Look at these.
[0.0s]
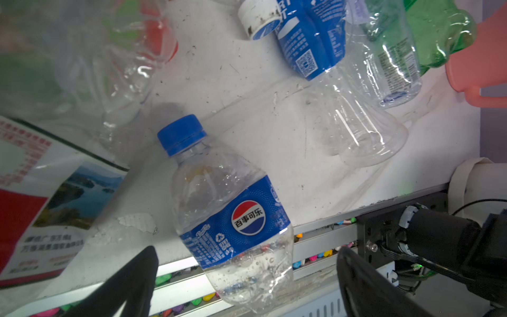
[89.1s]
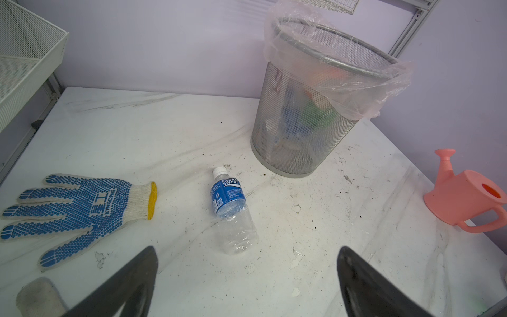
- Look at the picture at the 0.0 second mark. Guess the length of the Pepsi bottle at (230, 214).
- 145 millimeters.
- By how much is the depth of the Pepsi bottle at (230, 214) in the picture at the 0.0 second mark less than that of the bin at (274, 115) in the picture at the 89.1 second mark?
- 252 millimeters.
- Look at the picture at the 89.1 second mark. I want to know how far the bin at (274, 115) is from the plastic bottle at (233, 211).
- 206 millimeters.
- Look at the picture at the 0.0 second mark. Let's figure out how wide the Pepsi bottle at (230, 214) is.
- 78 millimeters.
